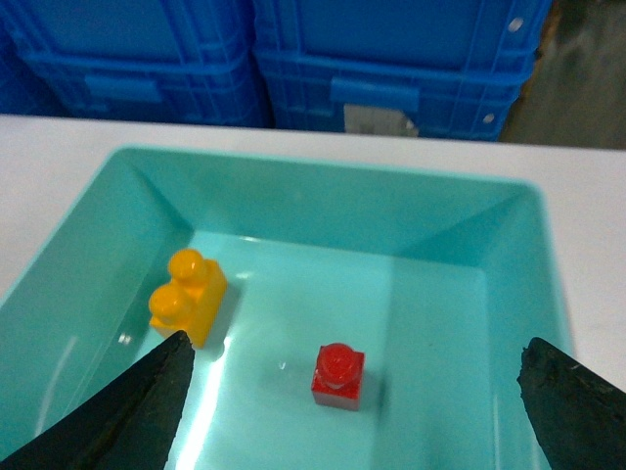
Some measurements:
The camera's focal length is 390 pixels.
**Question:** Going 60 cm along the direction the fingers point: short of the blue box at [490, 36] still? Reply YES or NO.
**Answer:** NO

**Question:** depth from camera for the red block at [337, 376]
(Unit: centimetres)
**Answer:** approx. 23.8 cm

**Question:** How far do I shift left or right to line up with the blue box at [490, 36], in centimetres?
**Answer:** 15.6 cm to the right

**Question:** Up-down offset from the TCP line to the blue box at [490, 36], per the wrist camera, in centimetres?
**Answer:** 5.4 cm up

